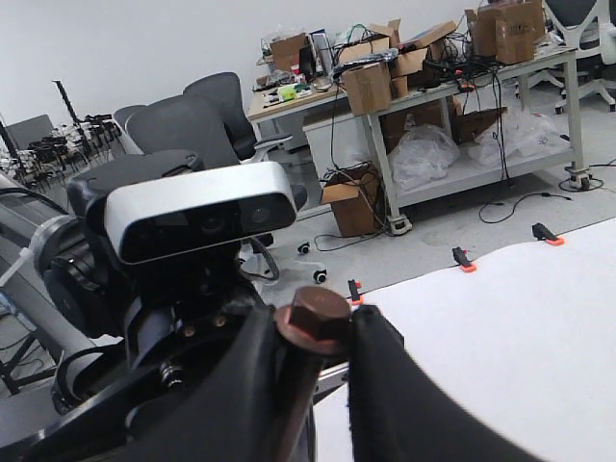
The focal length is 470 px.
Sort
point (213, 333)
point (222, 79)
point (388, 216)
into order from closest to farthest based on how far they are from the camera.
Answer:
1. point (213, 333)
2. point (388, 216)
3. point (222, 79)

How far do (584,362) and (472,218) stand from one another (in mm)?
1946

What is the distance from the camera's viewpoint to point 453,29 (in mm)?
2310

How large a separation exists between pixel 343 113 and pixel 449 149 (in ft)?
2.145

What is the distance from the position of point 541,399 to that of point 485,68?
6.622 ft

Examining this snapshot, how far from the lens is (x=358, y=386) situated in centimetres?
8.7

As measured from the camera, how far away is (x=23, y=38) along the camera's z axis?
380.6cm

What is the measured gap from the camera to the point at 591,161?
251.5 cm

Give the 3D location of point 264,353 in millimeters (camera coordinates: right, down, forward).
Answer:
(-9, 28, 90)

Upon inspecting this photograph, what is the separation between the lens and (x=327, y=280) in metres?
2.173

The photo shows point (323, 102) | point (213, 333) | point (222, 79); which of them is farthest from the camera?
point (222, 79)

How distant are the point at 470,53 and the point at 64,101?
3299 mm

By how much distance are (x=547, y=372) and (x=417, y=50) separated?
202.9 centimetres

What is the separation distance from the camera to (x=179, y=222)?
171 millimetres

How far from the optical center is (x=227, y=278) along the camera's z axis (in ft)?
0.689

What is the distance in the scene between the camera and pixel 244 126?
11.080ft

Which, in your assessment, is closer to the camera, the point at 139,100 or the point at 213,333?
the point at 213,333

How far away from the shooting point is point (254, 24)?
380.5cm

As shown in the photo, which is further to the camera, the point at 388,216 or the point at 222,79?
the point at 222,79

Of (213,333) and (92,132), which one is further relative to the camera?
(92,132)

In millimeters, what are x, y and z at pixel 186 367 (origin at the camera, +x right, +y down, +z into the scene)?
(-49, 61, 181)

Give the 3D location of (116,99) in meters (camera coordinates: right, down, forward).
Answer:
(-1.668, -0.925, 4.008)

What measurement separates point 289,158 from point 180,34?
1.356 meters
